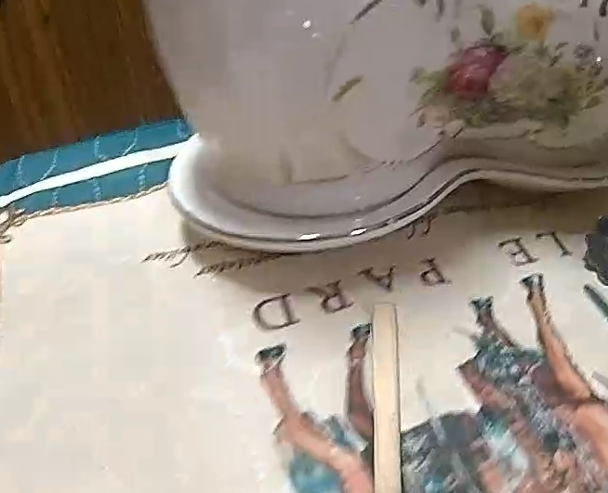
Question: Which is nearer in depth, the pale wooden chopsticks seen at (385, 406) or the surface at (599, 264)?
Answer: Closer: the pale wooden chopsticks seen at (385, 406)

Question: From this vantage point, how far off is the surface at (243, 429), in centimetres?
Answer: Close to 14.2 centimetres.

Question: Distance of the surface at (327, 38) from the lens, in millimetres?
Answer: That's 131 millimetres.

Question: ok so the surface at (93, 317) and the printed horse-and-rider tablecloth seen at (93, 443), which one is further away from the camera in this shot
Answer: The surface at (93, 317) lies farther out.

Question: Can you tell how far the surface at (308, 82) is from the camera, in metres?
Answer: I'd say 0.140 metres.

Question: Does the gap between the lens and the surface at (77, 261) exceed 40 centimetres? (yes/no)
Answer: No

